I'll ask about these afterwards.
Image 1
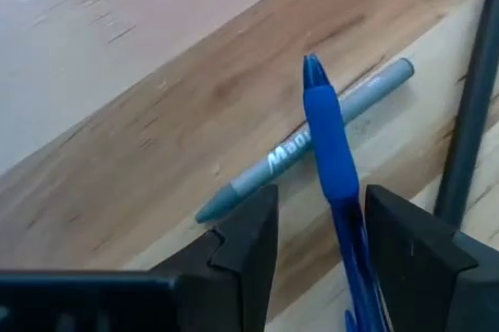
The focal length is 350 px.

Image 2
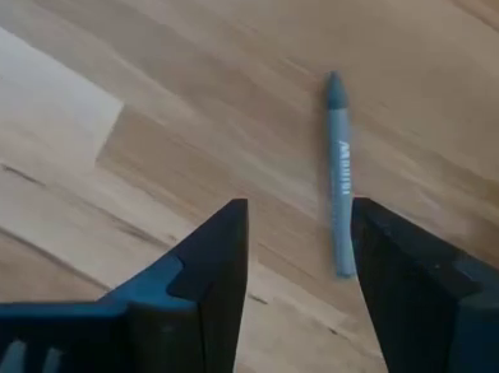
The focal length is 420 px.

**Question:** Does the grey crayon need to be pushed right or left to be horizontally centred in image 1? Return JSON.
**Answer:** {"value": "left"}

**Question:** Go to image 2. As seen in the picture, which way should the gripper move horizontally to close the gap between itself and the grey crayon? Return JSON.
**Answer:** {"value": "right"}

